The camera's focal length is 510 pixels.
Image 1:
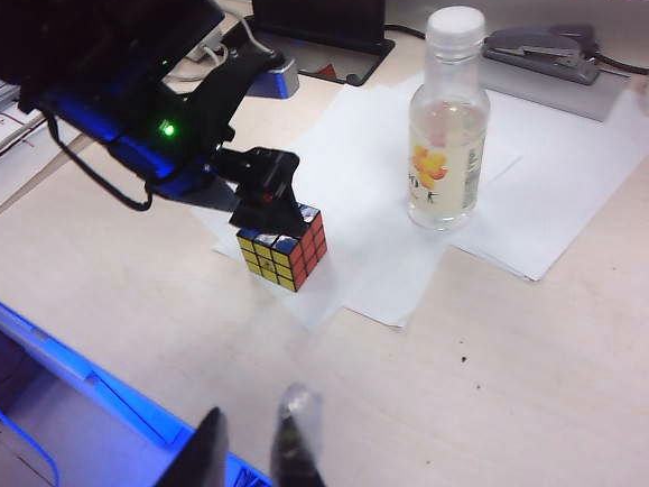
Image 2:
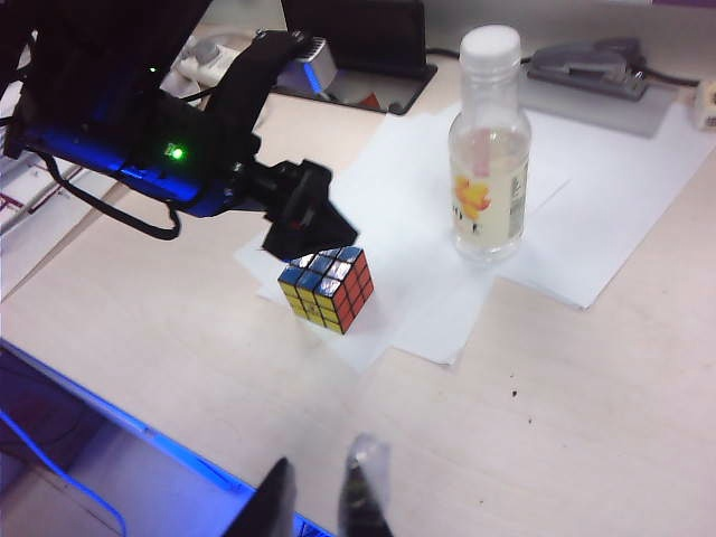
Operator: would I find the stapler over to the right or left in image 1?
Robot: Right.
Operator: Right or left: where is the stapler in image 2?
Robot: Right.
